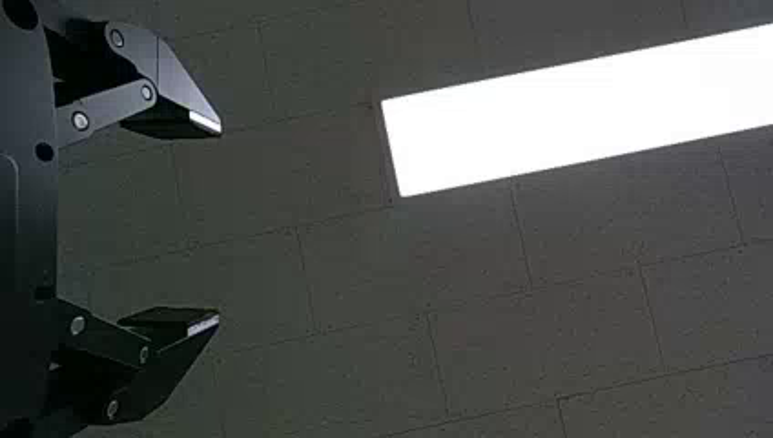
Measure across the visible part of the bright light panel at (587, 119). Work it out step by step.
Real size ≈ 28.0 cm
Endpoints: (576, 63), (595, 160)
Size in the image = √((595 - 576)² + (160 - 63)²) = 99 px
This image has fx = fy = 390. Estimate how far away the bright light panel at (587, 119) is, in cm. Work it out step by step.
Distance = focal length · real size / size in the image = 390 · 28.0 / 99 = 110.3 cm
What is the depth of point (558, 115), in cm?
109.1
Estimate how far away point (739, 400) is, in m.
1.04
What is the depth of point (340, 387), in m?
1.04
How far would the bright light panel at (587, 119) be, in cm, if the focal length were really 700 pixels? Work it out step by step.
Distance = focal length · real size / size in the image = 700 · 28.0 / 99 = 198.0 cm
